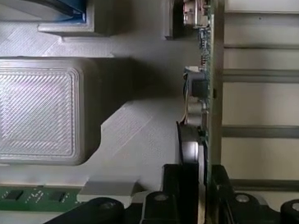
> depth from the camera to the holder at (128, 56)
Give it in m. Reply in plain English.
The estimated depth of the holder at (128, 56) from the camera is 0.220 meters.
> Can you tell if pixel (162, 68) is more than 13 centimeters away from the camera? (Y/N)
Y
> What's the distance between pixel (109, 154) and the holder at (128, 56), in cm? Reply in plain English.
The direct distance between pixel (109, 154) and the holder at (128, 56) works out to 7.0 centimeters.
